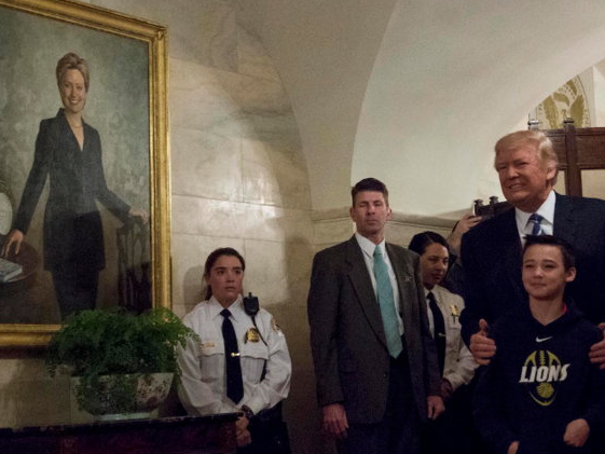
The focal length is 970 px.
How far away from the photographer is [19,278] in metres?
4.57

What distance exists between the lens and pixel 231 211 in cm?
573

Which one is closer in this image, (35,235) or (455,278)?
(35,235)

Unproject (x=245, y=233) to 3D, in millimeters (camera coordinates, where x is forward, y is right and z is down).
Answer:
(5783, -341, 39)

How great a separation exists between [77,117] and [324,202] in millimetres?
1827

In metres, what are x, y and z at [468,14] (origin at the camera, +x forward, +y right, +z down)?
(5.84, 0.99, -1.27)

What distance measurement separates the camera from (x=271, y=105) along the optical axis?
6.09 m

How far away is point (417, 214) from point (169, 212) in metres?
2.01

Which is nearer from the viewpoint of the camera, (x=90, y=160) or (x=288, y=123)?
(x=90, y=160)

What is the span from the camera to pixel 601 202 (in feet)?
11.7

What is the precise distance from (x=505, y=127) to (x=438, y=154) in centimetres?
66

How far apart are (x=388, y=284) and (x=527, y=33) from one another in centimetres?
231

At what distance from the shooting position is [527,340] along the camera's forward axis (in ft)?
10.9

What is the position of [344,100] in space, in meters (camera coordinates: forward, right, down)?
(6.02, 0.26, -0.78)

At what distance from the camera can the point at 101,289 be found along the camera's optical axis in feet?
16.0

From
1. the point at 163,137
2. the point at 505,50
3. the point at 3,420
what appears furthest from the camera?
the point at 505,50

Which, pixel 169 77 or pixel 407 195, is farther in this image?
pixel 407 195

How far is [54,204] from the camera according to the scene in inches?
188

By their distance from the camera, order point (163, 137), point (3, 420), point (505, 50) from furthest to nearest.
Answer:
point (505, 50)
point (163, 137)
point (3, 420)

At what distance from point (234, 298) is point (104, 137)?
1080mm

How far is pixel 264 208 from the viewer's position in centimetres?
594

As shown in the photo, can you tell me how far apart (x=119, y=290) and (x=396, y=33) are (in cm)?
223

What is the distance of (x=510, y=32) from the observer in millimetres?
6154
